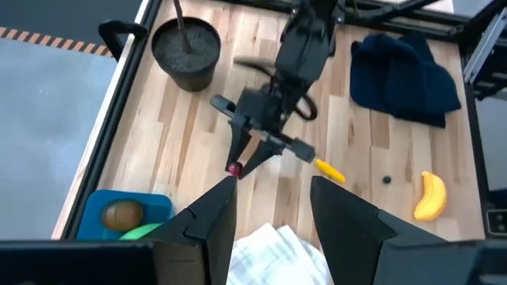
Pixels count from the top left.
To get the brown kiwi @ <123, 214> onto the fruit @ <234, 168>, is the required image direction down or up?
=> Up.
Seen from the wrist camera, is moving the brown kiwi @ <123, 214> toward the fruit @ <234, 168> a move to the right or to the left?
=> Right.
